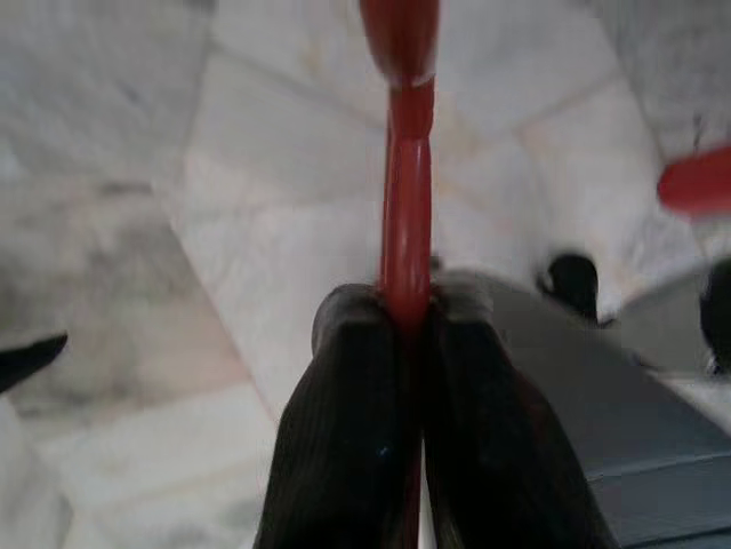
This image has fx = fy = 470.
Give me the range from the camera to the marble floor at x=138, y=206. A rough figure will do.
61cm
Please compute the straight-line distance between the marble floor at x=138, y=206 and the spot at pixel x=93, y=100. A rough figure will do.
15cm
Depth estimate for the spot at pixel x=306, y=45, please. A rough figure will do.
59cm
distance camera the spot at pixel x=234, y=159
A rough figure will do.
60cm
